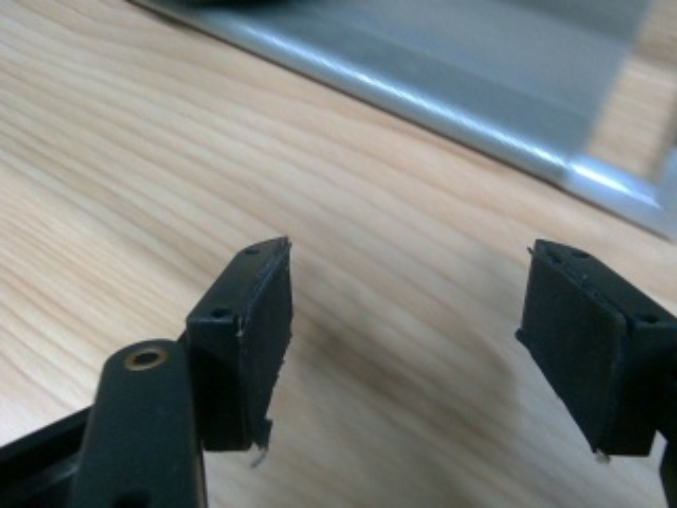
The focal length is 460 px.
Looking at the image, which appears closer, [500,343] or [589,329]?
[589,329]

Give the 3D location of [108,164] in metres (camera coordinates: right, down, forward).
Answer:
(-0.071, -0.028, 0.147)

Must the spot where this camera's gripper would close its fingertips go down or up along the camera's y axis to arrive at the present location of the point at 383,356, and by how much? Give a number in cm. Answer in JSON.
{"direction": "down", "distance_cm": 1.9}

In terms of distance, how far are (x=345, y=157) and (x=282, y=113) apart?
29 mm

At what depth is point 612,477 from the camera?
9.8cm

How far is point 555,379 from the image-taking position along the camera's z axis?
0.083 metres

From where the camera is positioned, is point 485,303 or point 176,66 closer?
point 485,303

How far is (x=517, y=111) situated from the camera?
0.489 ft

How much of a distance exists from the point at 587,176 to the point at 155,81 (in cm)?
14.7

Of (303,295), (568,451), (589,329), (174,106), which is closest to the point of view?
(589,329)

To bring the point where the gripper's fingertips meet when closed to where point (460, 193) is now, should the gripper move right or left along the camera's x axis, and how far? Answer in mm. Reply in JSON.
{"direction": "right", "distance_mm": 22}

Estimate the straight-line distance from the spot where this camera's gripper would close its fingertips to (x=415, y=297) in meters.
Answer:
0.012

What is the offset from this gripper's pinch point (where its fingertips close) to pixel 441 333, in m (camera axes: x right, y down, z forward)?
(0.011, 0.014, 0.005)

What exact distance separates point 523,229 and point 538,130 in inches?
1.46

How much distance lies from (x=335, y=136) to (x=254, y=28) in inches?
2.30

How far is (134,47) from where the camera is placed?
0.574 feet

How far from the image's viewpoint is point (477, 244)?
12.9 centimetres

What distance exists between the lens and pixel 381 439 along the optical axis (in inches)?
4.11

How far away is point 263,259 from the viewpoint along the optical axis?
0.285ft

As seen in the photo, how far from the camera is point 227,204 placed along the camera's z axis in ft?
0.453

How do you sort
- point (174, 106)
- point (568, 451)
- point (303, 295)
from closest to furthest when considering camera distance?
1. point (568, 451)
2. point (303, 295)
3. point (174, 106)

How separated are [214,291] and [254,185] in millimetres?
71

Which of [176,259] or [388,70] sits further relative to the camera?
[388,70]

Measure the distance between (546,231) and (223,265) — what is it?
92mm

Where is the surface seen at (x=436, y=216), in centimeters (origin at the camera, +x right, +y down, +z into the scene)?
(2.9, -1.1, 13.4)

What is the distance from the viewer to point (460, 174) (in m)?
0.141

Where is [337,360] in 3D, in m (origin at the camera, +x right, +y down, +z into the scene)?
(0.000, 0.026, 0.114)
